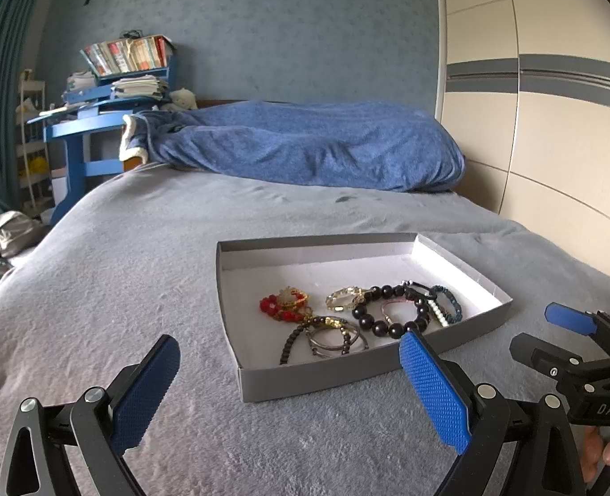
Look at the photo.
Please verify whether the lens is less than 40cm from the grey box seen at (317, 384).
yes
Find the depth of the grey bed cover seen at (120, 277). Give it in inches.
10.5in
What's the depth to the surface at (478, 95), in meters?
1.381m
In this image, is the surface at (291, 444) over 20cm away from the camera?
no
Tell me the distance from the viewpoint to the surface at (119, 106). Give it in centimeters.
101.2cm
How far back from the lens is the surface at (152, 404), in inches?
2.7in
